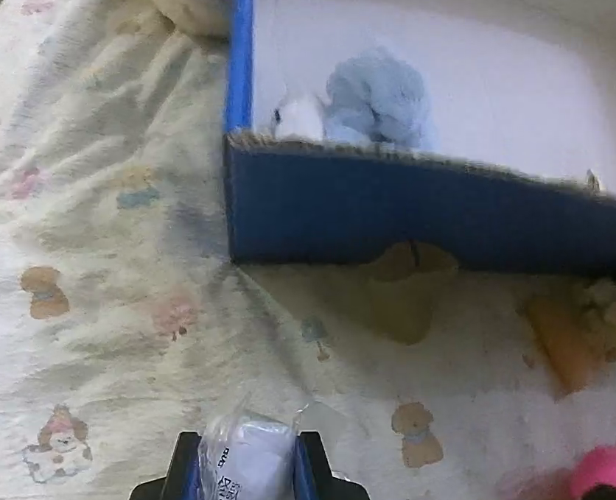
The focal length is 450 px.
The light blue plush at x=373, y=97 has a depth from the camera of 0.191 m.
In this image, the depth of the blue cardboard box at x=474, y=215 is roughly 0.133 m.
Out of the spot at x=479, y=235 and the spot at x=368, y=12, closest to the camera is the spot at x=479, y=235.
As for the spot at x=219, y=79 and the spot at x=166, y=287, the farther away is the spot at x=219, y=79.
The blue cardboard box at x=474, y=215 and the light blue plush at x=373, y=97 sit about 0.083 m from each other.
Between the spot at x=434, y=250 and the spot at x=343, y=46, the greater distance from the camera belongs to the spot at x=343, y=46.
